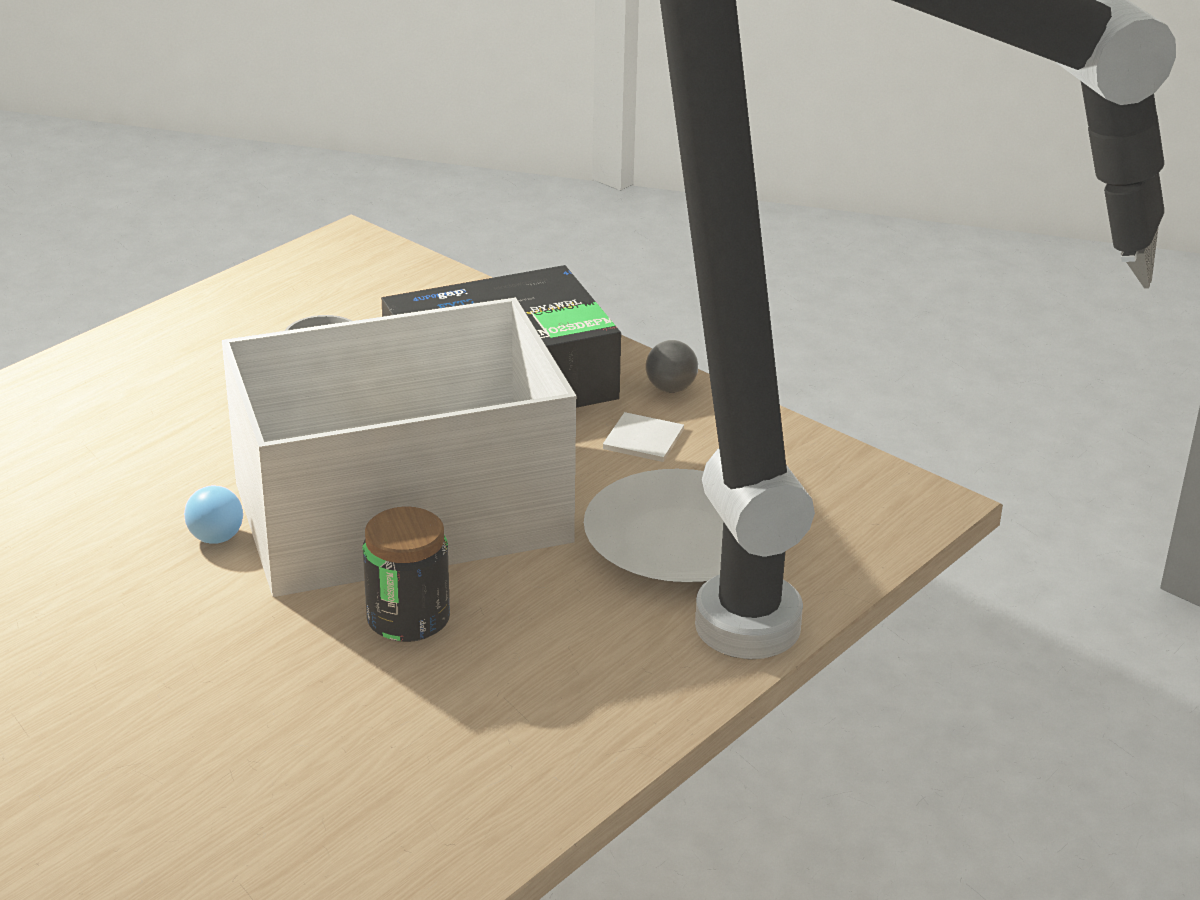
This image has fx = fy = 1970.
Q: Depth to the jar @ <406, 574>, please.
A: 1.76m.
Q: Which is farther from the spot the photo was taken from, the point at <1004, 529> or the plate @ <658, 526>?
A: The point at <1004, 529>.
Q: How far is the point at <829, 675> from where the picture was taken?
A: 3.05m.
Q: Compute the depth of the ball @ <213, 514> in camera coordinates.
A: 1.90m.
